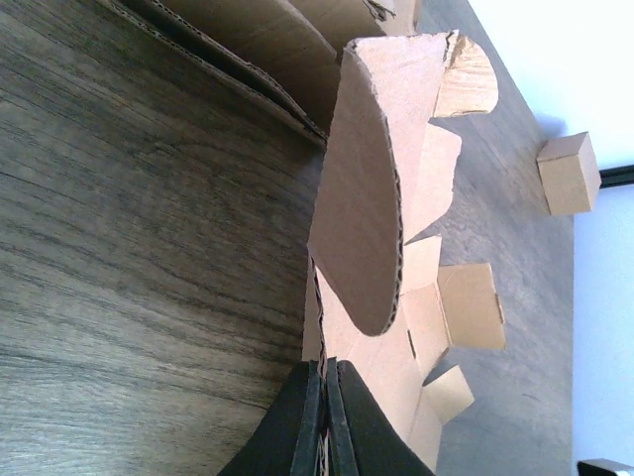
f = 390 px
**hey which is further back, point (x=380, y=412) or point (x=271, y=350)**
Point (x=271, y=350) is deeper.

**For this image, determine the depth of the box located at (x=362, y=198). Answer in metres.**
The depth is 0.082 m.

**From the camera's point of view, is point (x=84, y=407) or point (x=466, y=448) farther away?**
The more distant is point (x=466, y=448).

